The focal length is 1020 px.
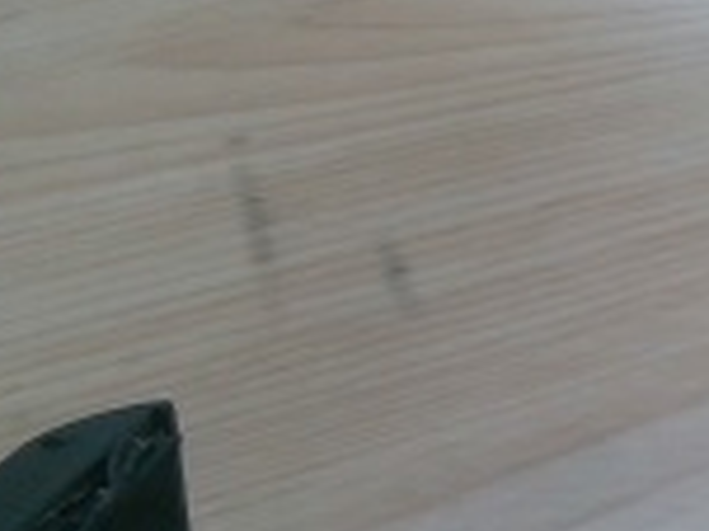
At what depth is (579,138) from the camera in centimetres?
18.5

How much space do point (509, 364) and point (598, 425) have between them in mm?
18

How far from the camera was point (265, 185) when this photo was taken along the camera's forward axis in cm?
18.9

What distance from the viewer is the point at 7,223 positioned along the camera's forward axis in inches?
7.55

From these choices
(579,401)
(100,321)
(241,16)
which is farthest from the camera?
(241,16)

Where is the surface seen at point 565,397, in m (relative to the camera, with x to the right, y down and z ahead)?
(0.033, 0.021, 0.156)

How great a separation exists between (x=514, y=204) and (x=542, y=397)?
3.8cm

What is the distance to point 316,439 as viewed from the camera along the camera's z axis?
0.522 ft

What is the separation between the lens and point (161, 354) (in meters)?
0.172

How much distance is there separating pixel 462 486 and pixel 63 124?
10.4 centimetres

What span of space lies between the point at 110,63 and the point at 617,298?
108 mm

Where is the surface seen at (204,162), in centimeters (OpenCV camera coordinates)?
(-2.6, -1.8, 19.4)

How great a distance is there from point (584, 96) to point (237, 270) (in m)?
0.071

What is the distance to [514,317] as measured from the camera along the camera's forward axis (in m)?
0.166

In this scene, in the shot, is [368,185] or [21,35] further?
[21,35]

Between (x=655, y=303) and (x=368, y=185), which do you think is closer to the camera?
(x=655, y=303)

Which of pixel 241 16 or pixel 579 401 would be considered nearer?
pixel 579 401

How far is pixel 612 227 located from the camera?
0.567 ft

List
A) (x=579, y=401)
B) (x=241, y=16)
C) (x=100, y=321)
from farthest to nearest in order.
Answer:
(x=241, y=16) > (x=100, y=321) > (x=579, y=401)

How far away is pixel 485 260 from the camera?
0.173 metres

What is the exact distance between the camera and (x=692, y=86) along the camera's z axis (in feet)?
0.618

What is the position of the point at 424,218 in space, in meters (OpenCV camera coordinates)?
(0.013, -0.008, 0.180)

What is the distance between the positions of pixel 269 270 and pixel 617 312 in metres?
0.059
